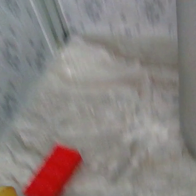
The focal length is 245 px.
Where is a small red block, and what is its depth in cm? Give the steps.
Position in the image: (53, 174)
Opposite edges: (40, 167), (66, 183)
Span in pixels = sqrt((66 - 40)**2 + (183 - 167)**2) = 31 px
Actual span ~ 3.3 cm
Depth = focal length * actual span / span in pixels = 245 * 3.3 / 31 = 26.1 cm
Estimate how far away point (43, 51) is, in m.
0.477
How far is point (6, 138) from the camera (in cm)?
32.0
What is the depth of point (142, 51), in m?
0.412
